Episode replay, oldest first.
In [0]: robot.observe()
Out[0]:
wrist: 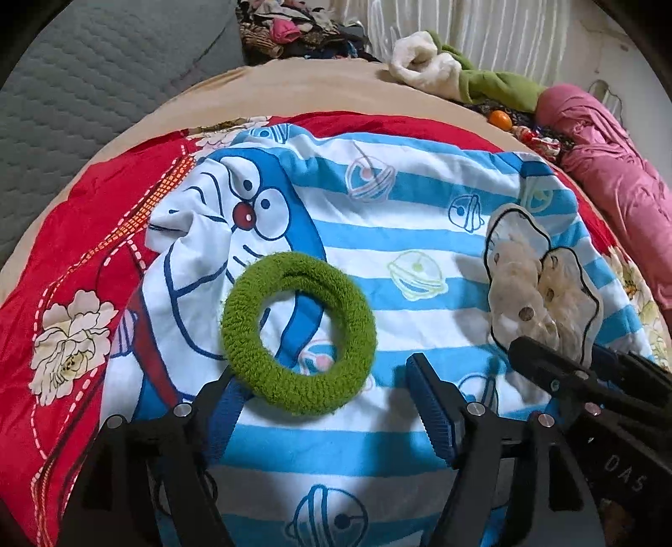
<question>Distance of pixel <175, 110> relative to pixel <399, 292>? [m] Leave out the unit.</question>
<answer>0.614</answer>
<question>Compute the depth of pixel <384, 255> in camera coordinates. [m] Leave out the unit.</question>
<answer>0.164</answer>
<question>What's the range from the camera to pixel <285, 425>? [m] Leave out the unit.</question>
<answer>0.105</answer>
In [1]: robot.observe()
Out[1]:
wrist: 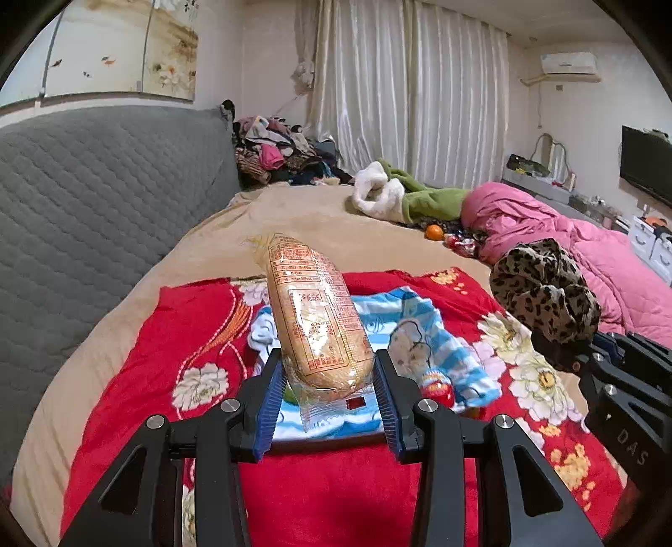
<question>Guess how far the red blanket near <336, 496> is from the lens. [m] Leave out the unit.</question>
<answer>0.227</answer>
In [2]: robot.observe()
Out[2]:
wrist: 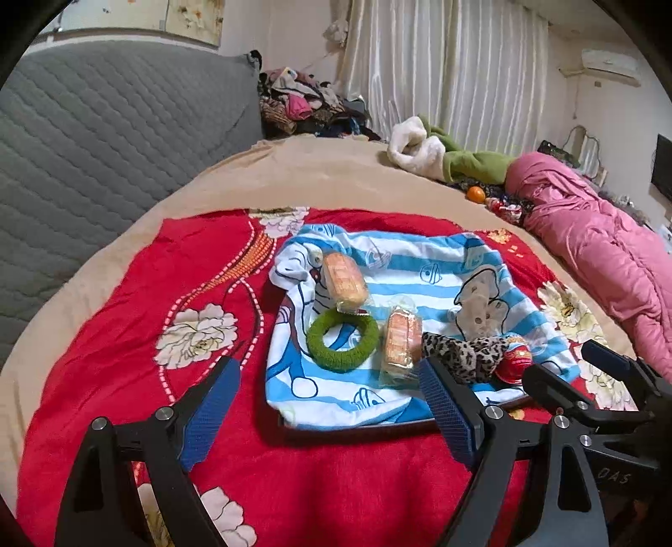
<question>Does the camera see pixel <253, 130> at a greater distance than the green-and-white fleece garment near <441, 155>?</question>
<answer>yes</answer>
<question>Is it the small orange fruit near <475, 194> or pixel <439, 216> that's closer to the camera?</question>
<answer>pixel <439, 216></answer>
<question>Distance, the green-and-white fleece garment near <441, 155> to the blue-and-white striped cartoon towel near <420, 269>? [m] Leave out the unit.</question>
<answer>0.678</answer>
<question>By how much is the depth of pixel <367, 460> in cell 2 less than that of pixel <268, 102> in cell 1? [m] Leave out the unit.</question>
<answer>1.849</answer>
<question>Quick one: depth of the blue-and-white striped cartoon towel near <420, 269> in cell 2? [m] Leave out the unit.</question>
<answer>0.359</answer>
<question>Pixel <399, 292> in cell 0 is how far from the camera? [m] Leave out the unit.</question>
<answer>0.150</answer>
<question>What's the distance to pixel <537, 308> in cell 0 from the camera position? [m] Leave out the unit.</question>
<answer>0.109</answer>
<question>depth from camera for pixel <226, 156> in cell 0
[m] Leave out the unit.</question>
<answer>0.148</answer>
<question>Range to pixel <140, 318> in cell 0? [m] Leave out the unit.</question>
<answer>0.080</answer>
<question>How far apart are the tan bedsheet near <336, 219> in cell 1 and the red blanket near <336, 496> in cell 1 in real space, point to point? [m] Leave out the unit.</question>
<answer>0.938</answer>
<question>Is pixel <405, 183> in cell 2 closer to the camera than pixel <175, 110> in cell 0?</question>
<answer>no</answer>
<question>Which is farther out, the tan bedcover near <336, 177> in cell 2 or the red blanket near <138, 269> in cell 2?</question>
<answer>tan bedcover</answer>
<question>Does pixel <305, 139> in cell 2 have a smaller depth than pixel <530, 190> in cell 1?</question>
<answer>yes</answer>
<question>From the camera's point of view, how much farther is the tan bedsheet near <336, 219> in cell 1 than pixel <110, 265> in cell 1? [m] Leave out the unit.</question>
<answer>0.488</answer>
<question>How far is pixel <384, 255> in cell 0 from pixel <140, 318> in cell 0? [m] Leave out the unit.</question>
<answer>0.140</answer>
